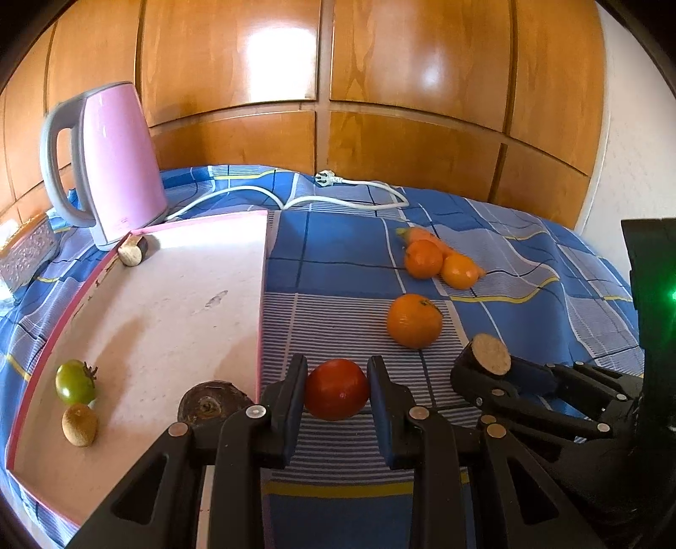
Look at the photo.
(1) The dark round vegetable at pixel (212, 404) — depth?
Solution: Roughly 106 mm from the viewpoint.
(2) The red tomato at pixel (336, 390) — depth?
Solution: Roughly 105 mm from the viewpoint.
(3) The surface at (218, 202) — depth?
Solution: Roughly 357 mm from the viewpoint.
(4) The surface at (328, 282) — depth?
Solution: Roughly 231 mm from the viewpoint.
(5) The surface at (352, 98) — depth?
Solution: Roughly 363 mm from the viewpoint.
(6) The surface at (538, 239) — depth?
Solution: Roughly 327 mm from the viewpoint.
